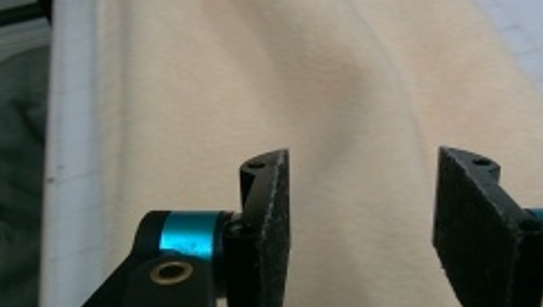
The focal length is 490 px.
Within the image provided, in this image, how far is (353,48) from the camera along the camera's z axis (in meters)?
0.22

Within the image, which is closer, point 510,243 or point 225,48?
point 510,243

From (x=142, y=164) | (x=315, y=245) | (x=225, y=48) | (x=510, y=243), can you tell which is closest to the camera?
(x=510, y=243)

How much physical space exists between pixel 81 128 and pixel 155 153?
0.06 meters

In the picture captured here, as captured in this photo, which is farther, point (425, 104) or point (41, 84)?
point (41, 84)

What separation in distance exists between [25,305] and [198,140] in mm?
150

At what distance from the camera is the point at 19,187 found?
334 millimetres

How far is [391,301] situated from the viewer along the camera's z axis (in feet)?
0.51

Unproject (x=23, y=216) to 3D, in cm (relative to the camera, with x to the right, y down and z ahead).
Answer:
(-15.7, 4.0, 32.2)

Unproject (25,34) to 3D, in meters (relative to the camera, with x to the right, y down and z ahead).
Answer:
(-0.607, -0.295, 1.277)

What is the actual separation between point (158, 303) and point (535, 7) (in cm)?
26.2

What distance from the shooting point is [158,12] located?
0.27 metres

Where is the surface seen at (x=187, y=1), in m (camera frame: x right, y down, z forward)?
(-0.045, -0.083, 0.274)

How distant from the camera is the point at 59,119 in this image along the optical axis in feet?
0.83

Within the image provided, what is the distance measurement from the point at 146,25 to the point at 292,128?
0.11 metres

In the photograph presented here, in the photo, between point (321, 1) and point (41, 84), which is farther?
point (41, 84)

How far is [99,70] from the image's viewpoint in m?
0.27

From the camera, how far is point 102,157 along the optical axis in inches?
9.20

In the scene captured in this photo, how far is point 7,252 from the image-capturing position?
11.98 inches

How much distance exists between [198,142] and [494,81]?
140 mm

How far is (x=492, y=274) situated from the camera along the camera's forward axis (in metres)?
0.07

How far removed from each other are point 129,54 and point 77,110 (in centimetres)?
3.8

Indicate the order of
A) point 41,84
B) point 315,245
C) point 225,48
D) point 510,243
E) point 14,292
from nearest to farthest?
point 510,243 < point 315,245 < point 225,48 < point 14,292 < point 41,84
